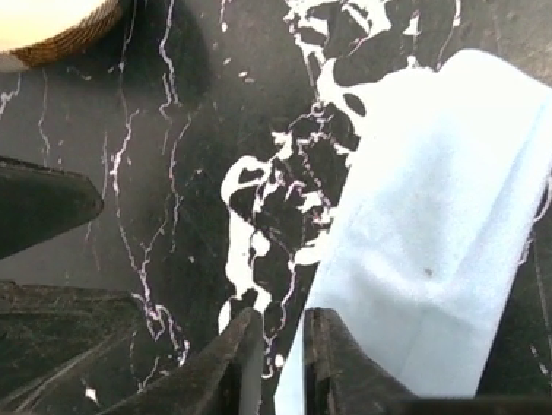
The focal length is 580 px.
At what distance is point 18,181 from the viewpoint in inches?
7.09

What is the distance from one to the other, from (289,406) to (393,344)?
0.05 meters

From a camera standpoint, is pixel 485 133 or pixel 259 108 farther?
pixel 259 108

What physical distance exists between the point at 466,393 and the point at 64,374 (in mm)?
119

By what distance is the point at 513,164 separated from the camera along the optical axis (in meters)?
0.17

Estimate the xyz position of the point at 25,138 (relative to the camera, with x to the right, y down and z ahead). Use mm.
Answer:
(-108, -29, 258)

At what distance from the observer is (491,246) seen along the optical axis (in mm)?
169

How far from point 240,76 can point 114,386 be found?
5.57 inches

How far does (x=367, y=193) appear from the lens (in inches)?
7.36

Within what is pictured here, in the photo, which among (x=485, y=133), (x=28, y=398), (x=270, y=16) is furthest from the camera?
(x=270, y=16)

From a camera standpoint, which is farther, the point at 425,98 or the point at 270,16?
the point at 270,16

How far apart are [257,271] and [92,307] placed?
0.07 m

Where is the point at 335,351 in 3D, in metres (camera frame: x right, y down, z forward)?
(0.011, 0.027, 0.106)

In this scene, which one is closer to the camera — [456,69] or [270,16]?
[456,69]

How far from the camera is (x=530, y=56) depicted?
16.2 centimetres

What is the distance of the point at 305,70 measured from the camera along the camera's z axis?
0.637 ft

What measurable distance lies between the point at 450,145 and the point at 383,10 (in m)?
0.05

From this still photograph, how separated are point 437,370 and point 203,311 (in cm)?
9.1

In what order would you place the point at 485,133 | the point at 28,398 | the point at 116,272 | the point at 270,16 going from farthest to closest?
the point at 116,272 → the point at 270,16 → the point at 485,133 → the point at 28,398

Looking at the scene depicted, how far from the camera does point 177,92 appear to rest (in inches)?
8.61

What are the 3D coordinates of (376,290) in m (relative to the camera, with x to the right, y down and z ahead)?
(0.033, 0.027, 0.188)

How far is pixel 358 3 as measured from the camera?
18.4cm

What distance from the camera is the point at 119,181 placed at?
0.23 meters
